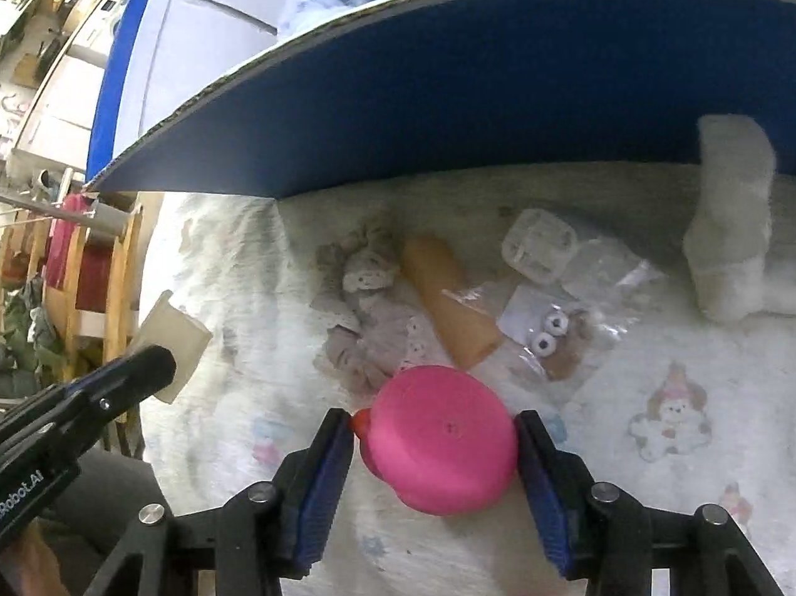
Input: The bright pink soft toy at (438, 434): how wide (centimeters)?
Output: I'd say 4.6 cm.
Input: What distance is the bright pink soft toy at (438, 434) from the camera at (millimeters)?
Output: 100 mm from the camera.
